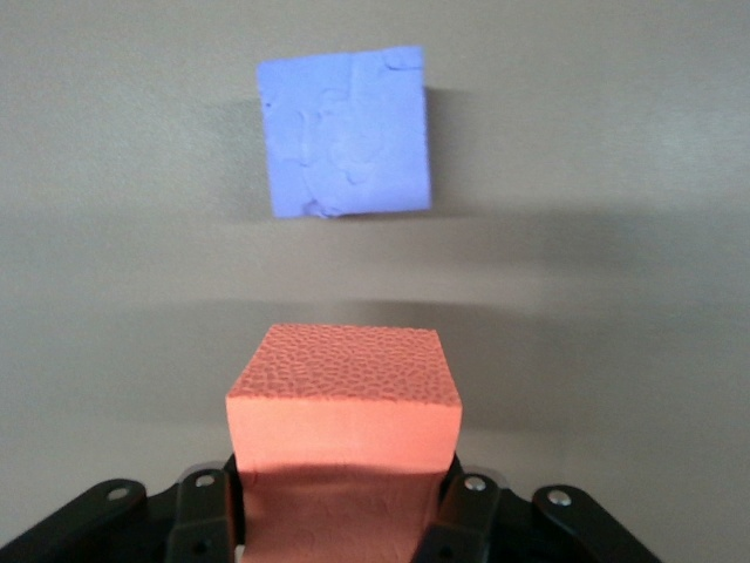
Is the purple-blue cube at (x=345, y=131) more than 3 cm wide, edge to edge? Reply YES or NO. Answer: YES
